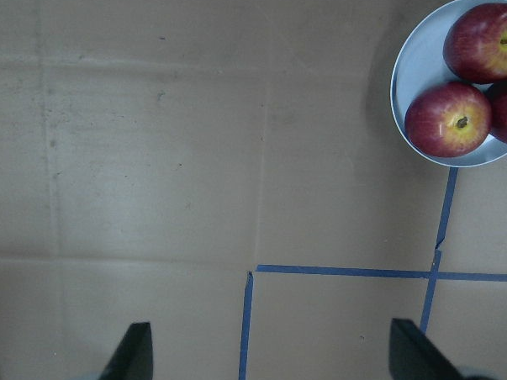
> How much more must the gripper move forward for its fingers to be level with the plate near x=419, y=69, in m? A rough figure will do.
0.29 meters
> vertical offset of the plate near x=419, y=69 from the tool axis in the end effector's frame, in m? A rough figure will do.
0.16 meters up
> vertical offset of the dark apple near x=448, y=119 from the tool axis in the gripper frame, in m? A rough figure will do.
0.10 meters up
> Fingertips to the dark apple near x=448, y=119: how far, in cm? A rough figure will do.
32 centimeters
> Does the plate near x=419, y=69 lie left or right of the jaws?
right
